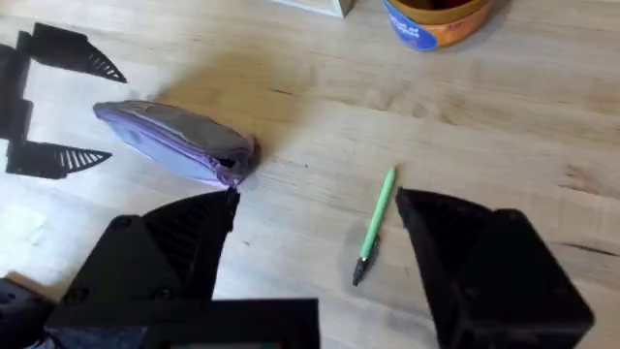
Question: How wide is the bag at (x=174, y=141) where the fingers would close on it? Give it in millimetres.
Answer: 75 millimetres.

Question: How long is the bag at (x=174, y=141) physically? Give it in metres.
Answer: 0.212 metres.

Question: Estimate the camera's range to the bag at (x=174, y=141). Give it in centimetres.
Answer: 41.4 centimetres.

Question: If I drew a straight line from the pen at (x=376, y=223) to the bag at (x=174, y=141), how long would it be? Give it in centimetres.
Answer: 25.6 centimetres.

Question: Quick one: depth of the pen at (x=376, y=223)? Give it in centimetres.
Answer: 42.4 centimetres.

